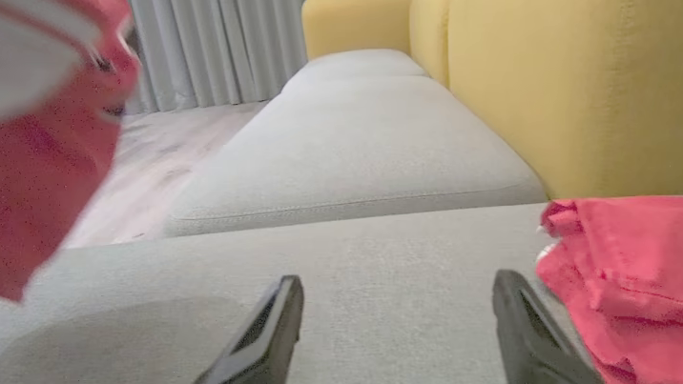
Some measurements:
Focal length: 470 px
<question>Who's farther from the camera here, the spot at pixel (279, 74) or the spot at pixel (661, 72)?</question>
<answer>The spot at pixel (279, 74) is deeper.</answer>
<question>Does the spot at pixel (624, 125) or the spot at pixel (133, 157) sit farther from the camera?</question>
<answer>The spot at pixel (133, 157) is deeper.</answer>
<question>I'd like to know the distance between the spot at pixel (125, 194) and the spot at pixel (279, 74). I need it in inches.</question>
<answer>Straight line: 82.7 inches.</answer>
